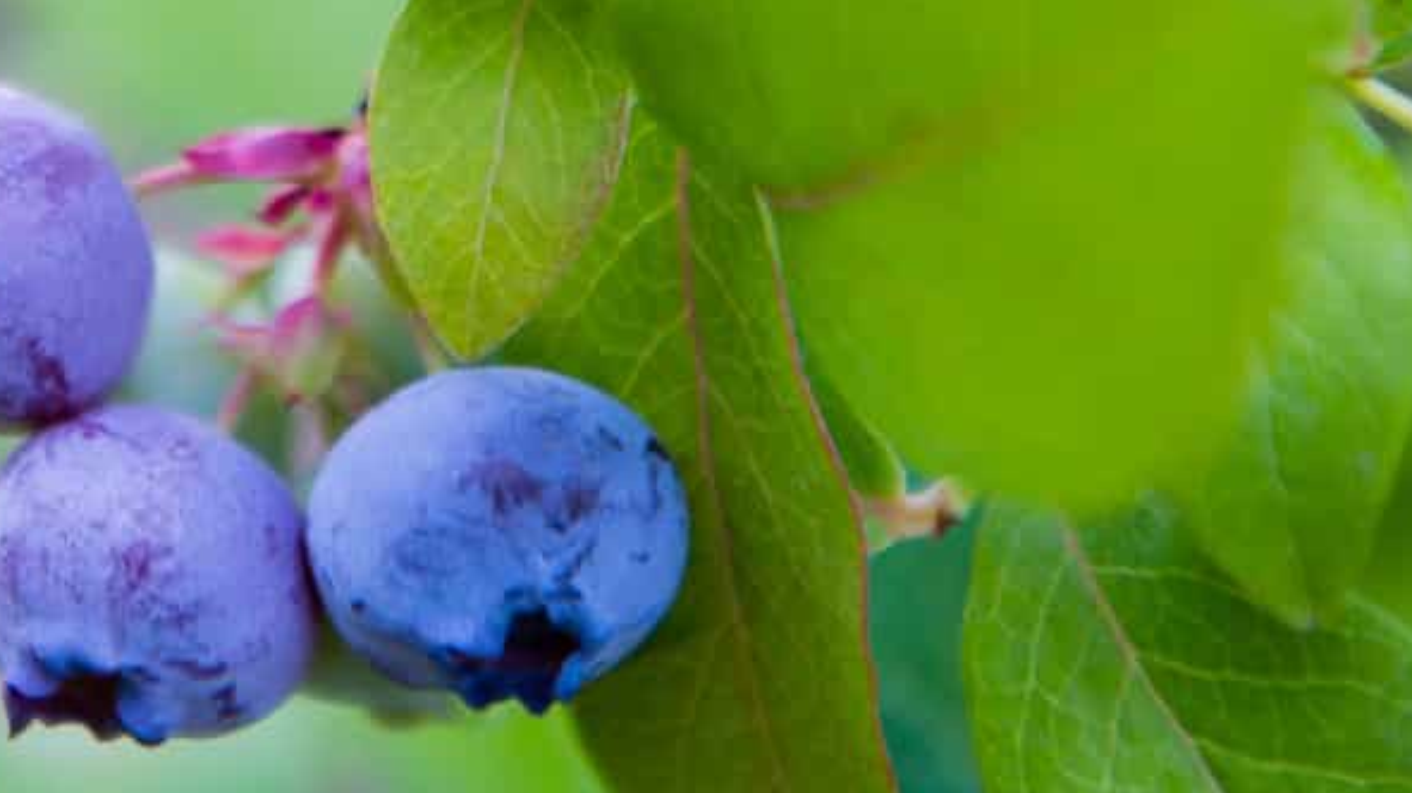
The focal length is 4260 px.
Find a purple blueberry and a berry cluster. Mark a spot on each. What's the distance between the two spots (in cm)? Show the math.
Purple blueberry: pixel (500, 533), depth ≈ 15.3 cm
Berry cluster: pixel (201, 512), depth ≈ 16.3 cm
Offset in the image plane ≈ 1.1 cm
Depth offset = 16.3 - 15.3 = 1.0 cm
Total distance = sqrt(offset in the image plane^2 + depth offset^2) = sqrt(1.1^2 + 1.0^2) = 1.5 cm
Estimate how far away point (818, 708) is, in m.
0.153
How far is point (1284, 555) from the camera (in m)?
0.148
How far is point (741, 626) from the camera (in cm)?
15.8
